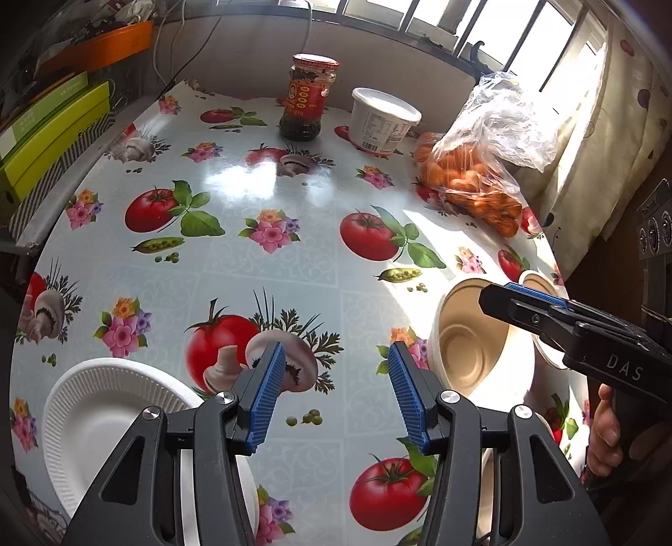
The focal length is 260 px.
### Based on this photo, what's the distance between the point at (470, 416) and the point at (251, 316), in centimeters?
17.3

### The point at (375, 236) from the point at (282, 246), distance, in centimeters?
10.5

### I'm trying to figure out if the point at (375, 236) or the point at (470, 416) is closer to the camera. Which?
point at (470, 416)

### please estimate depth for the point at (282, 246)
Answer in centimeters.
24.0

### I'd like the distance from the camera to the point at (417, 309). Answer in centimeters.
24.3

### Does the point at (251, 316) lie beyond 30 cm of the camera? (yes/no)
No

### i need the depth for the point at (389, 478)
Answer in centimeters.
15.4

